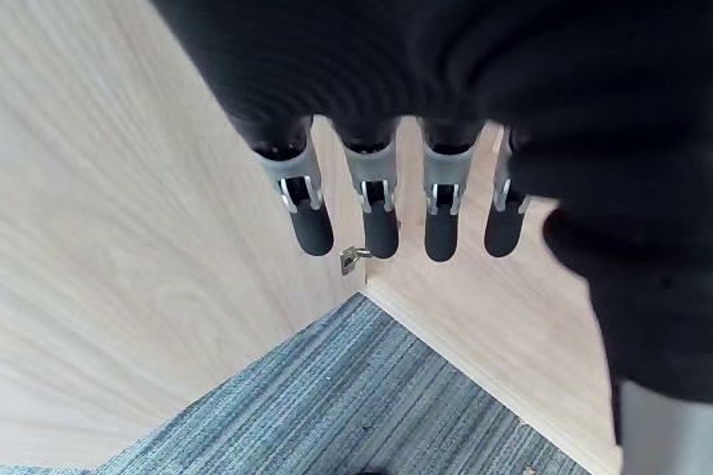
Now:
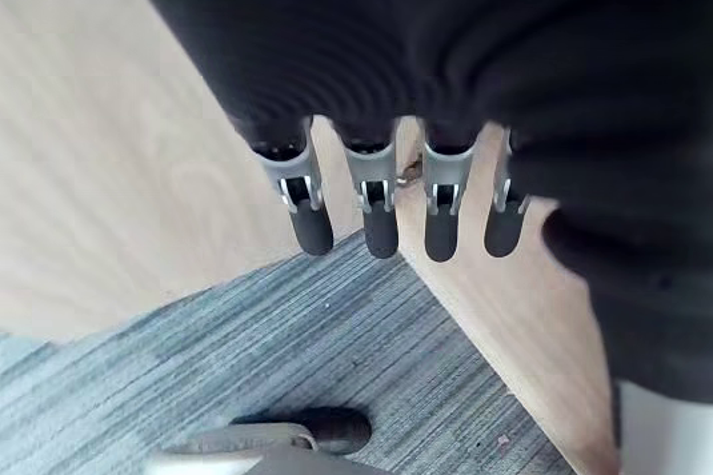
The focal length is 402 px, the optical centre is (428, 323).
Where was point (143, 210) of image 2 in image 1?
[135, 332]
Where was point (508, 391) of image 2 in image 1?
[521, 422]
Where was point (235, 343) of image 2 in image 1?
[249, 434]
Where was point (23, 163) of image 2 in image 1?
[23, 318]
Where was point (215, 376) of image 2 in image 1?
[235, 471]
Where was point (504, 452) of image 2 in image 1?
out of view
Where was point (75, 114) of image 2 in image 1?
[58, 270]
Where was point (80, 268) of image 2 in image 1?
[92, 396]
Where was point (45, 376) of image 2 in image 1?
out of view
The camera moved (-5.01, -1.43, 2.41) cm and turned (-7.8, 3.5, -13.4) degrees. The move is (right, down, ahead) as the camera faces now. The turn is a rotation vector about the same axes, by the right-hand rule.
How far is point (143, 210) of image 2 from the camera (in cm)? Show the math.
Same point in image 1: (135, 332)
Lens distortion: small
Corrected for the turn = (135, 332) rotated by (7.8, -3.5, 13.4) degrees = (103, 201)
Shift in x = 103 − 143 = -40 px
Pixels from centre = 103 − 428 = -325 px
Depth = (focal length × move right − pixels from centre × move ahead) ÷ shift = (402 × (-5.01) − (-325) × 2.41) ÷ (-40) = (-2014.02 − (-783.25)) ÷ (-40) = -1230.77 ÷ (-40) = 30.8 cm
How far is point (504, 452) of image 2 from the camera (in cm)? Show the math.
Same point in image 1: out of view, so can't triangulate
Depth ≈ 63.7 cm
